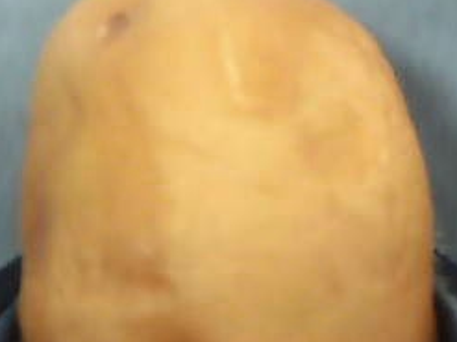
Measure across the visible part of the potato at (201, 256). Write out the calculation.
Actual span: about 5.2 cm
Endpoints: (24, 256), (432, 256)
Span in the image = 432 - 24 = 408 px
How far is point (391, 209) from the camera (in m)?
0.10
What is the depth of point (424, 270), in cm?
10.8
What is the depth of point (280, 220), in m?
0.09
